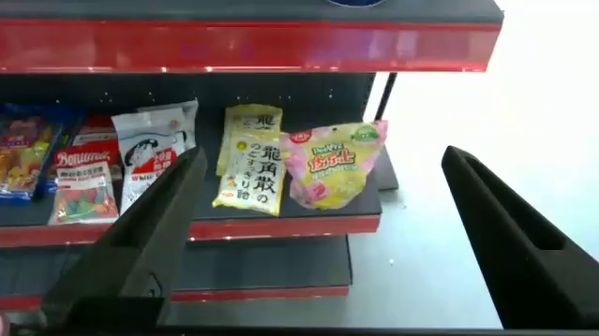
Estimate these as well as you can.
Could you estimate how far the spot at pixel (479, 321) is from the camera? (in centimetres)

Approximately 101.3 cm.

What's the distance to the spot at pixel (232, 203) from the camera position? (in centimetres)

Approximately 60.2 cm.

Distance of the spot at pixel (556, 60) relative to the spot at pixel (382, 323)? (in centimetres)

Approximately 160.8 cm.

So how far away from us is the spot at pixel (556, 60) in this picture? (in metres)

Approximately 1.583 m.

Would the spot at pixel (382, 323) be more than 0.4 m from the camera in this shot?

Yes.

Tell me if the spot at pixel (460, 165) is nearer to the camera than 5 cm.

No.

